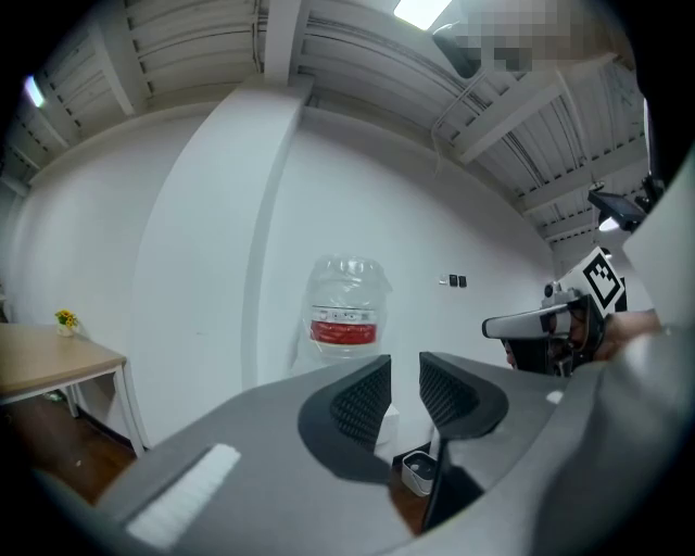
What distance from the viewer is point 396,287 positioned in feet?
3.191

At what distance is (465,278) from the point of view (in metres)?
1.182

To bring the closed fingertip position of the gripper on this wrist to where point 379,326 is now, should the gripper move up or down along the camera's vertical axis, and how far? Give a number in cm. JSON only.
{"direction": "down", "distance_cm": 10.5}

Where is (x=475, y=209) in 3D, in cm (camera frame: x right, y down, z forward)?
(129.8, -70.4, 139.5)

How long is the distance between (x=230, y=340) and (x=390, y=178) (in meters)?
1.339

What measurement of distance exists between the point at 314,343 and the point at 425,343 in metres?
0.838

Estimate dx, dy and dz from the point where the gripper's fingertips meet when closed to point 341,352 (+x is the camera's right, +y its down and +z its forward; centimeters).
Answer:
(-3.2, 15.4, 31.3)

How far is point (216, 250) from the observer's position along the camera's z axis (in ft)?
1.611

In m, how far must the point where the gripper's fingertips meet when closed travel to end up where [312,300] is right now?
0.393

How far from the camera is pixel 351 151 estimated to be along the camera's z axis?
1.035 meters

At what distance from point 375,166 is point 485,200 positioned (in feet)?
4.903

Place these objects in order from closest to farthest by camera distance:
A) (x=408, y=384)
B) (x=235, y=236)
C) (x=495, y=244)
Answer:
1. (x=235, y=236)
2. (x=408, y=384)
3. (x=495, y=244)

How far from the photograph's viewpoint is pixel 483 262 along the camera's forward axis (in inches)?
51.44

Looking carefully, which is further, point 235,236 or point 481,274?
point 481,274

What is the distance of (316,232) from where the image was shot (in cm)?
87.0

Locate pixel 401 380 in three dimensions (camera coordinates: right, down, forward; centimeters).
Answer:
(31.4, 64.3, 88.8)

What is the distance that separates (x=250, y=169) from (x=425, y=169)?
1377 millimetres

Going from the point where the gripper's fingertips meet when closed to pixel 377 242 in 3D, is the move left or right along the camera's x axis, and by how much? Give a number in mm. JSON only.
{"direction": "right", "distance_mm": 157}

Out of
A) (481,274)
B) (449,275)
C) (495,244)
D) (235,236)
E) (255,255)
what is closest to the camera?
(235,236)

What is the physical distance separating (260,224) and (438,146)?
1.792 metres

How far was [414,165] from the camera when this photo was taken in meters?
1.205

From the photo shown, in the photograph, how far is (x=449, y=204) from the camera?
4.136 ft

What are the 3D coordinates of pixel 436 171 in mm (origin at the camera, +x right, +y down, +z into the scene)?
(799, -987, 1275)

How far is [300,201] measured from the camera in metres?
0.867

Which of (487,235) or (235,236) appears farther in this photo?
(487,235)

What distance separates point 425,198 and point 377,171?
0.438 meters

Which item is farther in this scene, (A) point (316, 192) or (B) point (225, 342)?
(A) point (316, 192)
